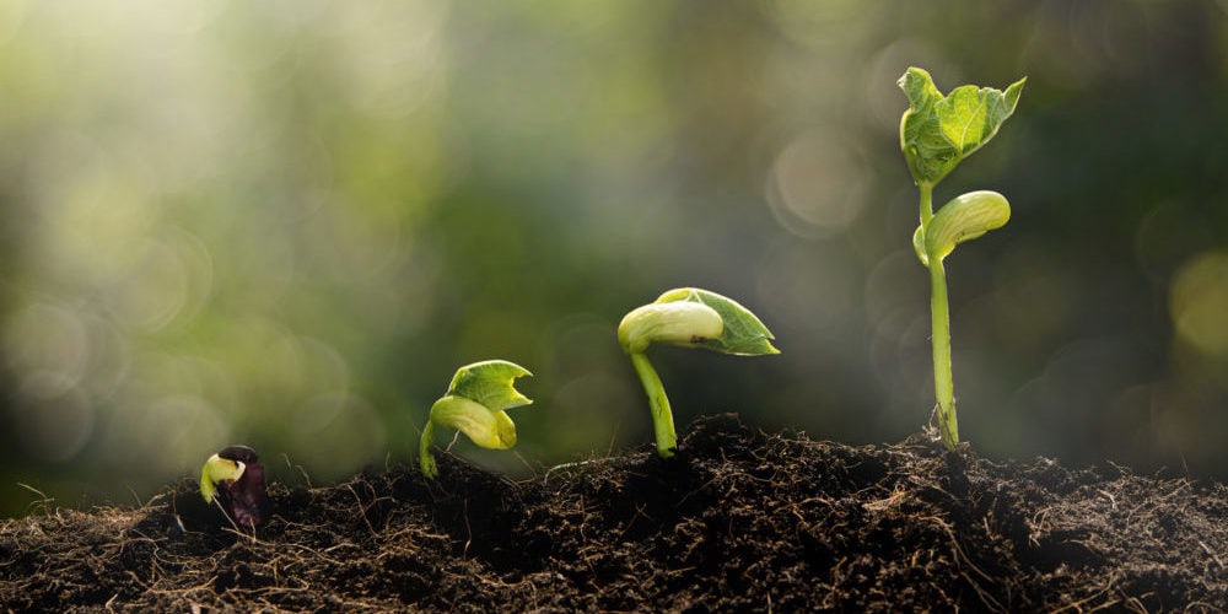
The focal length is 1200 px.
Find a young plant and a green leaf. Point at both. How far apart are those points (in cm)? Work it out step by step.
Young plant: at (962, 215), depth ≈ 23.1 cm
Green leaf: at (949, 123), depth ≈ 23.2 cm
Gap across the image ≈ 1.8 cm
Depth gap = 23.2 - 23.1 = 0.1 cm
Total distance = √(gap across the image² + depth gap²) = √(1.8² + 0.1²) = 1.8 cm
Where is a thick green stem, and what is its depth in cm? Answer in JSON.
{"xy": [940, 330], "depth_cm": 24.1}
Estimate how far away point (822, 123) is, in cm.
29.1
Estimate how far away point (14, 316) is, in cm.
30.9
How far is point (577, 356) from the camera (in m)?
0.30
